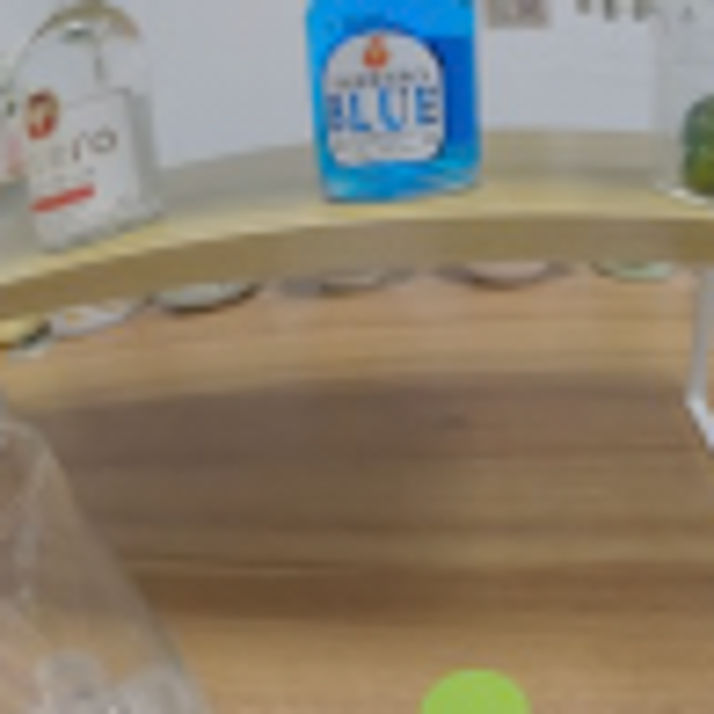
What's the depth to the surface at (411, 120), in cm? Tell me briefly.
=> The distance between the lens and the surface at (411, 120) is 13.1 centimetres.
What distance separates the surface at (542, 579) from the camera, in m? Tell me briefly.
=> The surface at (542, 579) lies at roughly 0.236 metres from the camera.
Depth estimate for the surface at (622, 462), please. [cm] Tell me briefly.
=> The distance between the lens and the surface at (622, 462) is 30.0 centimetres.
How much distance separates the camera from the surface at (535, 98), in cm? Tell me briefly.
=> The surface at (535, 98) sits 173.6 centimetres from the camera.
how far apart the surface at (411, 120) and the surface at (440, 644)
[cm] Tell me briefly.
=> Between the surface at (411, 120) and the surface at (440, 644), the distance is 17.9 centimetres.
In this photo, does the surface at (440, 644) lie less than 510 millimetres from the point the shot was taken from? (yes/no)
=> Yes
